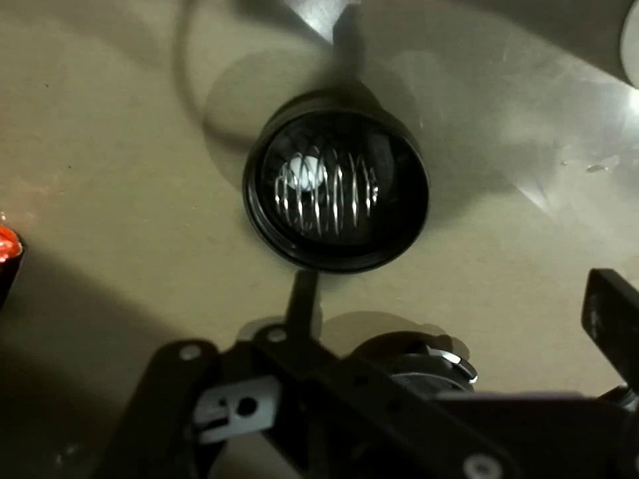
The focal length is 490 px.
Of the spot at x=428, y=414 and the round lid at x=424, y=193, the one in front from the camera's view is the spot at x=428, y=414.
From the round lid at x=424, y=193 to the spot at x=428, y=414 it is seventeen centimetres.
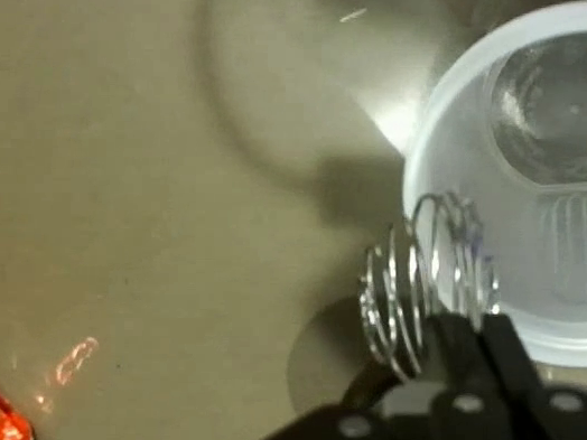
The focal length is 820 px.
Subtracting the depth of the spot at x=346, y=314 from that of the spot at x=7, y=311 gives six centimetres.
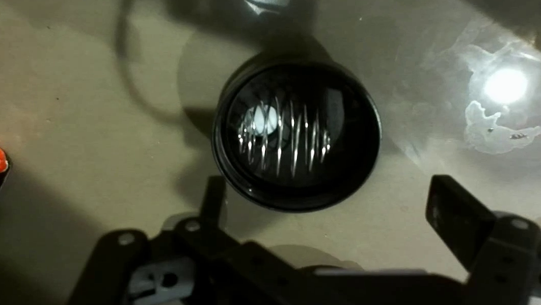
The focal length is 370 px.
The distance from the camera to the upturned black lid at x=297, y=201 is twenty-three centimetres.
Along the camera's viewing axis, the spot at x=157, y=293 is eleven centimetres out.
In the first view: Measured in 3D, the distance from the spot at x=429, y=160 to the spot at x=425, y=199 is five centimetres.
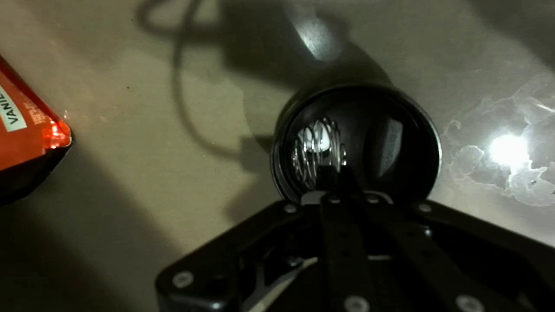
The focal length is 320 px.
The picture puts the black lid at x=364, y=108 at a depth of eighteen centimetres.
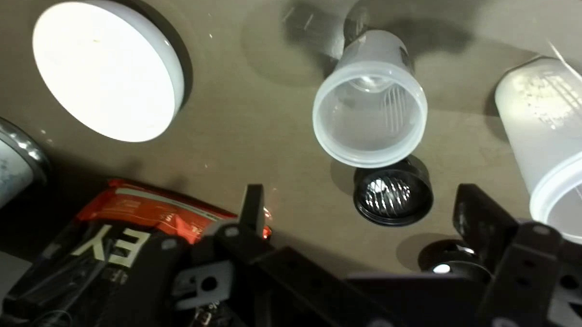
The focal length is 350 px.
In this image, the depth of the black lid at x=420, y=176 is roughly forty-one centimetres.
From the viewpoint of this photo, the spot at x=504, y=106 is thirty-four centimetres away.
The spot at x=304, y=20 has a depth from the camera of thirty-eight centimetres.
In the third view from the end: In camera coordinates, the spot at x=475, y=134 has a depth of twenty-five centimetres.
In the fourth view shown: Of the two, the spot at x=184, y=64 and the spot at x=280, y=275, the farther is the spot at x=184, y=64.
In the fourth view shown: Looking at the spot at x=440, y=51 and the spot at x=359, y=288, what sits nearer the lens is the spot at x=359, y=288.
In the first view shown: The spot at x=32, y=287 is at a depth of thirty-eight centimetres.
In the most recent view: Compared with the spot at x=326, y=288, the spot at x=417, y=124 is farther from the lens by nineteen centimetres.
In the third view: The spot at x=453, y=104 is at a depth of twenty-four centimetres.
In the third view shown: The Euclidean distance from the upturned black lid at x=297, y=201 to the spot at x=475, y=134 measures thirteen centimetres.
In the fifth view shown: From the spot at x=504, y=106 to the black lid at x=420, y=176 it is eleven centimetres.
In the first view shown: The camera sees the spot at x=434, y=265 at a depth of thirty-two centimetres.
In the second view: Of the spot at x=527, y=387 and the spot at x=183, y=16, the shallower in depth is the spot at x=527, y=387.
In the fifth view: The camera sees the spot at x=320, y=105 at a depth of twenty-eight centimetres.
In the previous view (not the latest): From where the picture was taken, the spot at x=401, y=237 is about ten centimetres away.
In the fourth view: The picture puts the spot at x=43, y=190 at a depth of thirty-one centimetres.
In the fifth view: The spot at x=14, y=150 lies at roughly fifty-eight centimetres from the camera.
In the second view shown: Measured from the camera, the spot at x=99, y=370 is forty-three centimetres away.
